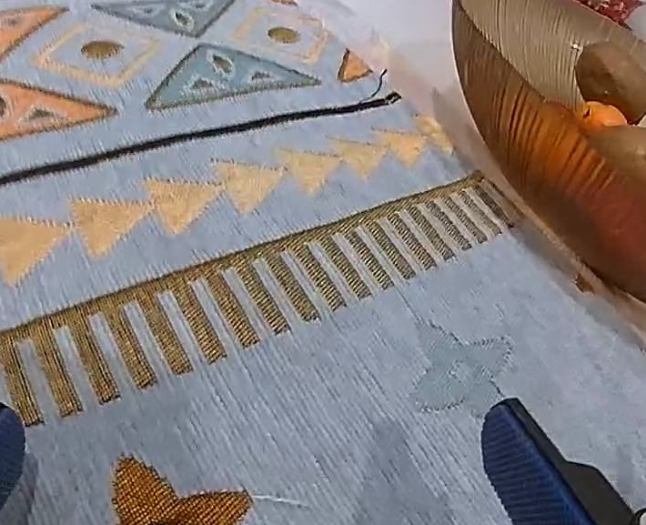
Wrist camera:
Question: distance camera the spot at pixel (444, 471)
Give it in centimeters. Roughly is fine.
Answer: 15 cm

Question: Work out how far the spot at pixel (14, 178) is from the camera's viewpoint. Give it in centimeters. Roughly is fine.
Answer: 17 cm

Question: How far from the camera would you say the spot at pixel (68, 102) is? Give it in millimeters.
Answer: 197 mm

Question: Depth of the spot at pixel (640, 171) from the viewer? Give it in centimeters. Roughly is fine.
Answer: 25 cm

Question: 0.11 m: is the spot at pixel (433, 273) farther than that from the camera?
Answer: yes

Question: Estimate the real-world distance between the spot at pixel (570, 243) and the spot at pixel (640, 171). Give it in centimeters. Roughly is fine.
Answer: 8 cm

